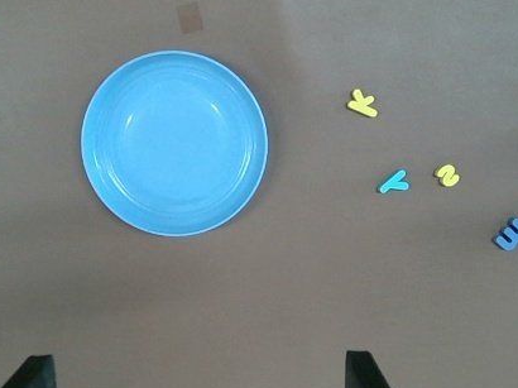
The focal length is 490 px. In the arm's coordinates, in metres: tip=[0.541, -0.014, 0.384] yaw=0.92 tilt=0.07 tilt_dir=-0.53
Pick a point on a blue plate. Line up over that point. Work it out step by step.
Blue plate: pixel (176, 142)
Where the gripper would land: (221, 179)
Offset right in the picture ≈ -0.049 m
Offset up in the picture ≈ 0.043 m
Picture right, in the arm's axes = (cos(yaw), sin(yaw)) = (cos(0.92), sin(0.92)) = (0.606, 0.796)
Picture up, in the arm's axes = (-sin(yaw), cos(yaw)) = (-0.796, 0.606)
Move = offset right · picture right + offset up · picture up = -0.049 · (0.606, 0.796) + 0.043 · (-0.796, 0.606) = (-0.064, -0.013) m
Goal = tip + move = (0.541, -0.014) + (-0.064, -0.013) = (0.477, -0.027) m
Length of the move = √((-0.064)² + (-0.013)²) = 0.065 m
Lined up before moving (within 0.02 m)? 0.065 ≥ 0.02, so no
